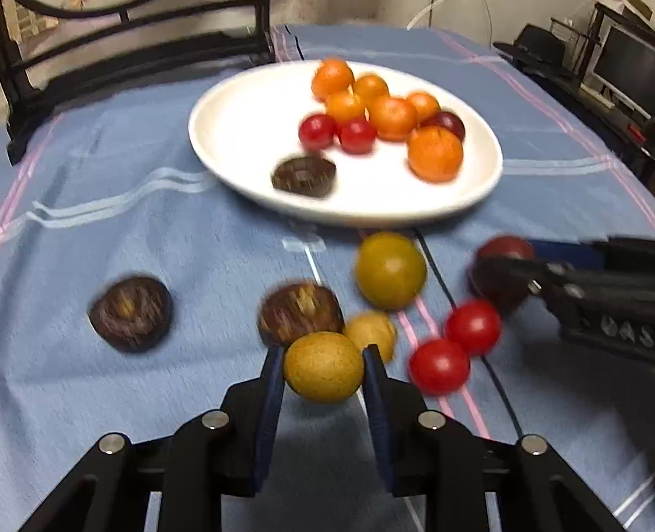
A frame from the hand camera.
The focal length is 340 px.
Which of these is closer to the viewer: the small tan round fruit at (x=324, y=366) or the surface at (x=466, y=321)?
the small tan round fruit at (x=324, y=366)

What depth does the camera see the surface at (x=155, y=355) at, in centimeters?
15.8 cm

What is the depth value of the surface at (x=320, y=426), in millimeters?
144 mm

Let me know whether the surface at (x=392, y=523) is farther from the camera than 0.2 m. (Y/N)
N

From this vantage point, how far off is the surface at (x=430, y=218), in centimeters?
19.7 cm

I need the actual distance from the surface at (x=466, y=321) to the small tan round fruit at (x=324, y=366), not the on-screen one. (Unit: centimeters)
8.6 cm

